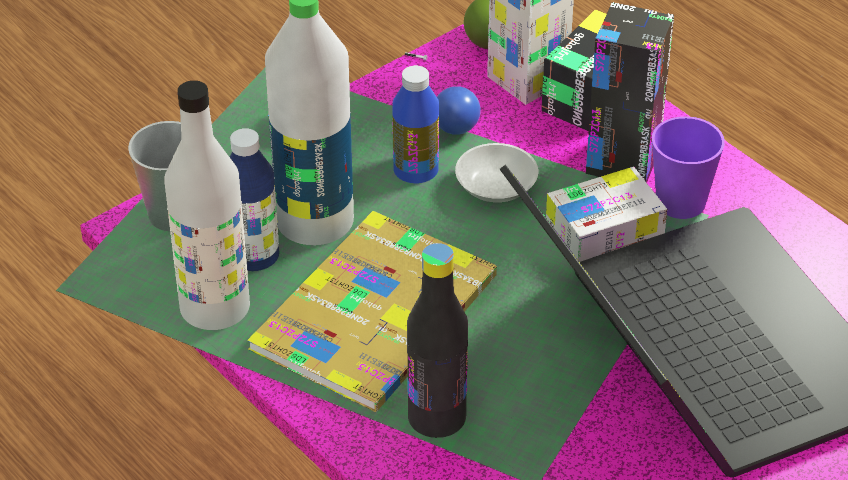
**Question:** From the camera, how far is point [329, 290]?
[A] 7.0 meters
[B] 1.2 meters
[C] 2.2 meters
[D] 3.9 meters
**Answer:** C

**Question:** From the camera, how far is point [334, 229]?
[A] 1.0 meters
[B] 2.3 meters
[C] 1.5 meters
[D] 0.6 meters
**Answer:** B

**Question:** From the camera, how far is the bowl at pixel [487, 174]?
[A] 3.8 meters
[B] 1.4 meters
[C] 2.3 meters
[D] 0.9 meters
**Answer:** C

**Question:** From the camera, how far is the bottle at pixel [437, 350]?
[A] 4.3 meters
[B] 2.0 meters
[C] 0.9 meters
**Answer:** B

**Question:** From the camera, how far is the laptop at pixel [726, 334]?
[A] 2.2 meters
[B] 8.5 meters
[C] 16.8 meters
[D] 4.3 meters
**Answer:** A

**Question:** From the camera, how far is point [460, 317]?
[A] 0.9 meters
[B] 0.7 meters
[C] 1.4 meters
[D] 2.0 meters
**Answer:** D

